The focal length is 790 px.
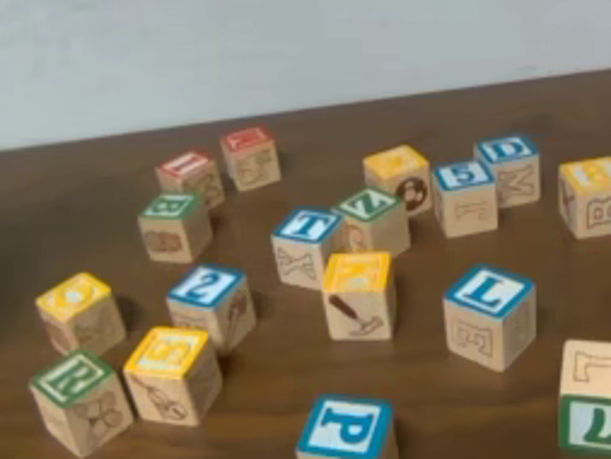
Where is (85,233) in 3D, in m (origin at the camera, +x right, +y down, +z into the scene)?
(-0.142, 0.002, 0.510)

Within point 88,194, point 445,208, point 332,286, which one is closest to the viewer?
point 332,286

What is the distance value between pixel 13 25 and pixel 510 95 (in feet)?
1.251

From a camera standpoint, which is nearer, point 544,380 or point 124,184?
point 544,380

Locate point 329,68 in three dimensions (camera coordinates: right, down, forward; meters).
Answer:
(0.019, -0.125, 0.608)

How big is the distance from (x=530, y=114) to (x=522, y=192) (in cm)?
12.5

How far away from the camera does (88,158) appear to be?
611 mm

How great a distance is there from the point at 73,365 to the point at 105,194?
0.746ft

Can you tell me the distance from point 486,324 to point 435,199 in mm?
123

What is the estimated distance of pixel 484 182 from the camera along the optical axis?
1.397ft

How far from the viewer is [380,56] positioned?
602 mm

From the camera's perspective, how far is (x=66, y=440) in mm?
342

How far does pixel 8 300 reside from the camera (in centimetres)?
45.7

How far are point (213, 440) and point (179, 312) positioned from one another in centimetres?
6.8

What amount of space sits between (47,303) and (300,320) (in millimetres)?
127

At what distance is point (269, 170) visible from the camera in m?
0.525

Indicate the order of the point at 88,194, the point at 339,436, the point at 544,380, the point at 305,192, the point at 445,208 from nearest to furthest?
the point at 339,436
the point at 544,380
the point at 445,208
the point at 305,192
the point at 88,194

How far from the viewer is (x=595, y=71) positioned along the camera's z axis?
0.595 meters

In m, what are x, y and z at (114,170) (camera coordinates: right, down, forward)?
(-0.142, -0.044, 0.586)

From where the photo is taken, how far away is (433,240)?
0.440 m

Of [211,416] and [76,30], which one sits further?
[76,30]

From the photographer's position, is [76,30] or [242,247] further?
[76,30]

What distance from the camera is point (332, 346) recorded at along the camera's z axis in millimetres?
377
